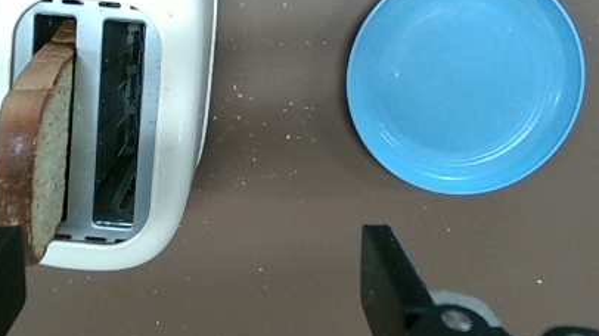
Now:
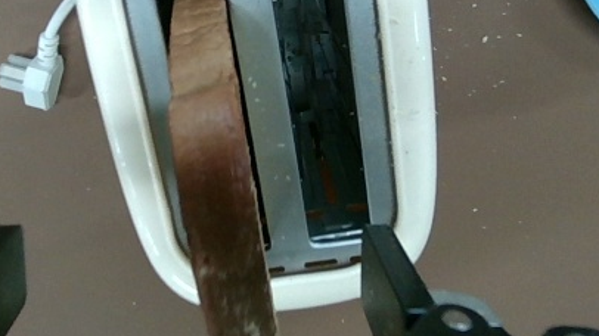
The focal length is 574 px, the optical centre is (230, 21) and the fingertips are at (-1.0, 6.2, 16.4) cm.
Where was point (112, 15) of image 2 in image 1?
[4, 45]
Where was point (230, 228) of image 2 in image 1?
[16, 160]
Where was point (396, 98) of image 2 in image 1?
[159, 136]
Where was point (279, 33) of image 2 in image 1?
[102, 80]
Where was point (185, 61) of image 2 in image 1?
[28, 75]
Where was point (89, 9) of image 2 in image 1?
out of view
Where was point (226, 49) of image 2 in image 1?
[53, 75]
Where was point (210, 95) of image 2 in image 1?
[30, 93]
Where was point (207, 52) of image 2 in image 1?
[42, 73]
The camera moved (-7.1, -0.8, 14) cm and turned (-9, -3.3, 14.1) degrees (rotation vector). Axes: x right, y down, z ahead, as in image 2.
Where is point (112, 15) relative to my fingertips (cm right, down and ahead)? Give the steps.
In image 1: (4, 45)
Lens distortion: small
Corrected for the turn = (4, 45) rotated by (9, 3.3, -14.1) degrees = (43, 5)
Disparity in x = 43 − 112 = -69 px
Pixels from centre = 43 − 230 = -187 px
Depth = (focal length × move right − pixels from centre × move ahead) / disparity = (574 × (-7.1) − (-187) × 14) / (-69) = (-4075.4 − (-2618)) / (-69) = -1457.4 / (-69) = 21.1 cm
Right of the camera = (x − centre x) × depth / focal length = (112 − 230) × 21.1 / 574 = -4.3 cm
Down from the camera = (y − centre y) × depth / focal length = (15 − 21) × 21.1 / 574 = -0.2 cm
From the fingertips = (right, down, depth) − fingertips = (-4.3, -0.2, 21.1) − (-1.0, 6.2, 16.4) = (-3.3, -6.4, 4.7) cm
Would closing now pinch that exact spot? no
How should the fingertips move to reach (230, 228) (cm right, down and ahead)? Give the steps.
In image 1: (16, 160)
Lens distortion: small
Corrected for the turn = (16, 160) rotated by (9, 3.3, -14.1) degrees = (86, 108)
Disparity in x = 86 − 230 = -144 px
Pixels from centre = 86 − 230 = -144 px
Depth = (focal length × move right − pixels from centre × move ahead) / disparity = (574 × (-7.1) − (-144) × 14) / (-144) = (-4075.4 − (-2016)) / (-144) = -2059.4 / (-144) = 14.3 cm
Right of the camera = (x − centre x) × depth / focal length = (230 − 230) × 14.3 / 574 = 0.0 cm
Down from the camera = (y − centre y) × depth / focal length = (228 − 21) × 14.3 / 574 = 5.2 cm
From the fingertips = (right, down, depth) − fingertips = (0.0, 5.2, 14.3) − (-1.0, 6.2, 16.4) = (1.0, -1.0, -2.1) cm
Would closing now pinch that exact spot? maybe
